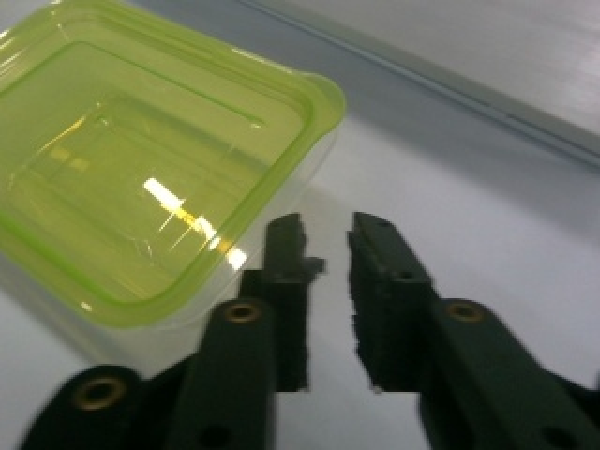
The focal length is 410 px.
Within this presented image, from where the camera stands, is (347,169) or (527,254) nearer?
(527,254)

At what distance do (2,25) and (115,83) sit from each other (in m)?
0.11

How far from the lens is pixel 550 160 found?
193 millimetres

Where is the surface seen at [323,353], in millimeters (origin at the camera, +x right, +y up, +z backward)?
(9, -48, -153)

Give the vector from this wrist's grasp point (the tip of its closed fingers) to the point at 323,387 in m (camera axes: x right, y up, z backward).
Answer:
(0.002, -0.052, -0.035)

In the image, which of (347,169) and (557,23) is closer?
(347,169)

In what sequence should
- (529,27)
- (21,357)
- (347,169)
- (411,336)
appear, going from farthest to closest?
(529,27) → (347,169) → (21,357) → (411,336)

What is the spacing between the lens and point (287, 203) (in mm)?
187

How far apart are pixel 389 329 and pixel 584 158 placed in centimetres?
16.9

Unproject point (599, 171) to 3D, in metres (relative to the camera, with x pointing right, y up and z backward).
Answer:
(0.137, 0.025, -0.189)

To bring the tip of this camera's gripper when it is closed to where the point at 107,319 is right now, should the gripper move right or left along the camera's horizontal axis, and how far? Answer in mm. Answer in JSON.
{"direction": "left", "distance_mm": 63}

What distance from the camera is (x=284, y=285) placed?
3.05 inches

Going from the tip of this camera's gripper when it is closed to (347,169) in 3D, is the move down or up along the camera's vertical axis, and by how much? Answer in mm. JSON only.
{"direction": "up", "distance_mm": 33}

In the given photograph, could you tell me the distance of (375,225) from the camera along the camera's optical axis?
9.9cm

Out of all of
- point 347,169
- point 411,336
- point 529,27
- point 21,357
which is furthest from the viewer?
point 529,27

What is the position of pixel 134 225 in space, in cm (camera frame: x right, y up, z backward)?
(-7.5, 0.0, -18.4)

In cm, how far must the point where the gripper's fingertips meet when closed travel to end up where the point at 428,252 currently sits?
7.6

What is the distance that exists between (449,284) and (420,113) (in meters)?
0.09

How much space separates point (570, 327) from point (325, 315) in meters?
0.09

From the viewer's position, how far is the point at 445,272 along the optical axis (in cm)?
16.8

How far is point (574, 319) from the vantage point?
0.16 metres

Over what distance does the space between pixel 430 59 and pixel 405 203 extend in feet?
0.26

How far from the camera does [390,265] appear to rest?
0.08 m

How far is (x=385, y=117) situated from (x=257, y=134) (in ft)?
0.22

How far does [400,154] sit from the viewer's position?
198 millimetres

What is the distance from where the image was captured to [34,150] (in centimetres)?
20.8
